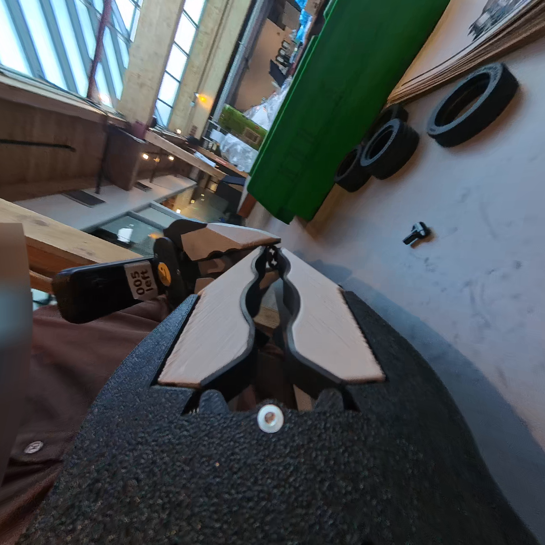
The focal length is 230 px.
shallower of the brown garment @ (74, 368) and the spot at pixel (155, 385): The spot at pixel (155, 385).
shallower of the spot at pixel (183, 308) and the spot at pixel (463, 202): The spot at pixel (183, 308).
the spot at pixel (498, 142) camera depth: 12.5 cm.
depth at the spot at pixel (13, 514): 19.6 cm.
